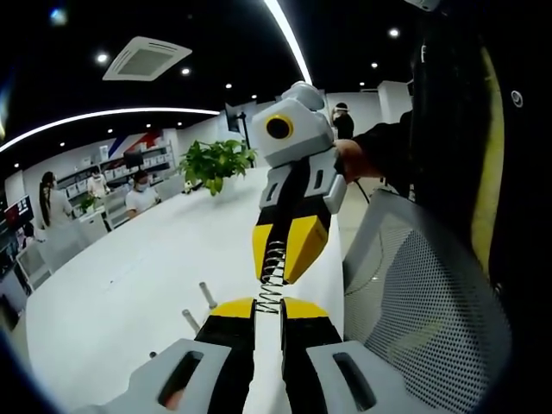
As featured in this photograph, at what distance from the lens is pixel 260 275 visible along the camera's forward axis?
127 mm

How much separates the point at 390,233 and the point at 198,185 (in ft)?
4.649

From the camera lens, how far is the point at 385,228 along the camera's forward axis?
252 mm

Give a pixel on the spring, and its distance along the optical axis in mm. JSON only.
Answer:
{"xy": [272, 274], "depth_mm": 128}

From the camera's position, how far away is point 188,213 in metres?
0.840

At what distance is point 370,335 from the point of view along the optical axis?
17.4cm

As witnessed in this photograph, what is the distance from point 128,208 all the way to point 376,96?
6161 mm

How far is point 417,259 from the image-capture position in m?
0.162

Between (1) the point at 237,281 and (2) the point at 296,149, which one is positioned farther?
(1) the point at 237,281

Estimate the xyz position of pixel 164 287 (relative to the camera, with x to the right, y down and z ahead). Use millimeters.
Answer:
(-249, 169, 342)

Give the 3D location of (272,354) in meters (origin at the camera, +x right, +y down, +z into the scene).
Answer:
(0.000, 0.189, 0.193)

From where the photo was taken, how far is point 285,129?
6.46 inches

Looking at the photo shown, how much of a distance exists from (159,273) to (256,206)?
1.564 ft

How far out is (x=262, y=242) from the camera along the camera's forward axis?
14.2 cm

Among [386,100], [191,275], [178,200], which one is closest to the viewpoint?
[191,275]

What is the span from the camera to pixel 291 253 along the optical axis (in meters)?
0.120

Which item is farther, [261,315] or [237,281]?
[237,281]

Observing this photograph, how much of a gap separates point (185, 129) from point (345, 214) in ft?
20.739
